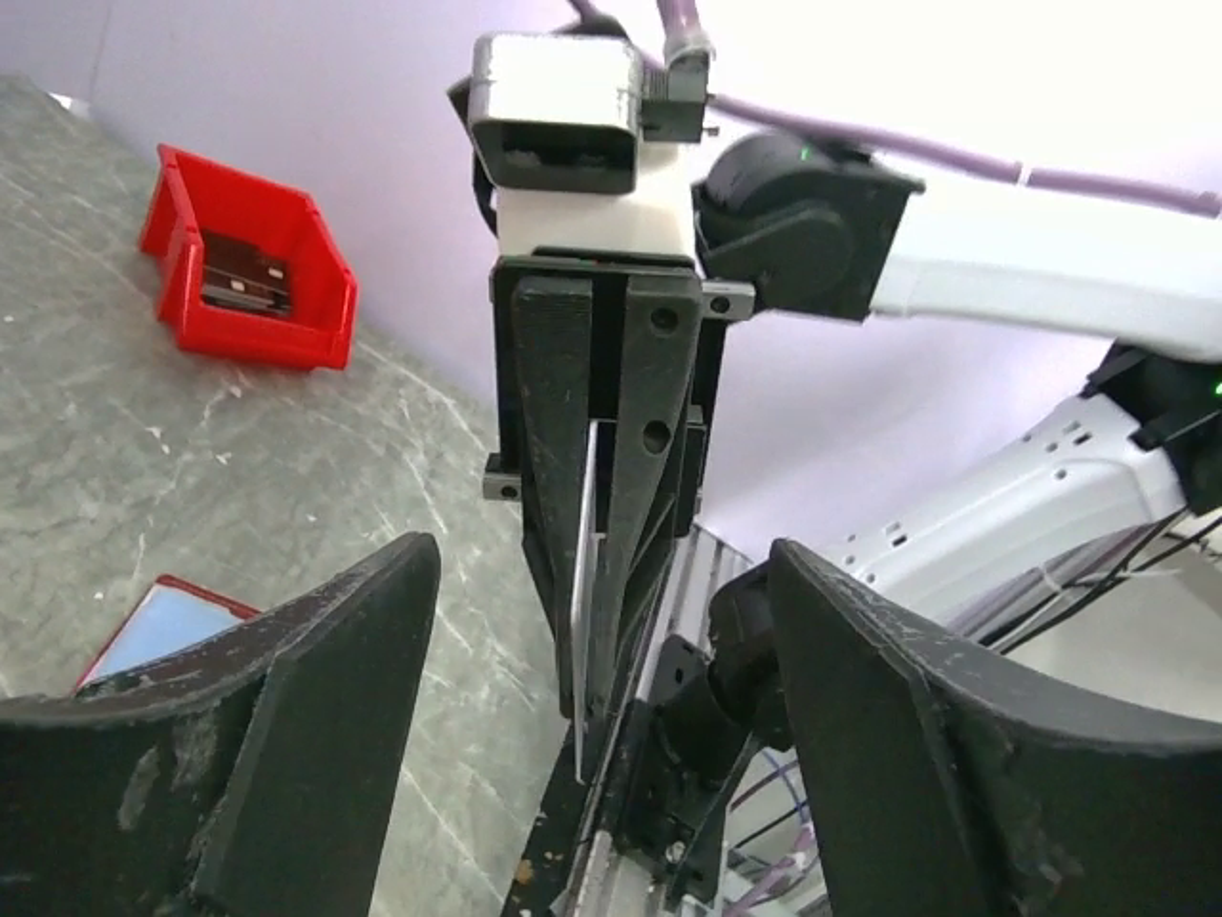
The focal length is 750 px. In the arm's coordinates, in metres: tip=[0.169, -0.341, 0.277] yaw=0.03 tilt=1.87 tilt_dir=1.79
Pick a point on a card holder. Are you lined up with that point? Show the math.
Card holder: pixel (163, 635)
Spot straight below the gripper: below the image
Error right in the image ≈ -0.106 m
Error up in the image ≈ 0.149 m
Image right, in the arm's axes = (cos(yaw), sin(yaw)) = (cos(0.03), sin(0.03)) = (1.000, 0.030)
Image up, in the arm's axes = (-sin(yaw), cos(yaw)) = (-0.030, 1.000)
Move = error right × image right + error up × image up = -0.106 × (1.000, 0.030) + 0.149 × (-0.030, 1.000) = (-0.110, 0.146) m
Goal = tip + move = (0.169, -0.341) + (-0.110, 0.146) = (0.059, -0.195) m
Distance to move = √((-0.110)² + 0.146²) = 0.183 m
Lined up (within 0.02 m)? 0.183 ≥ 0.02, so no
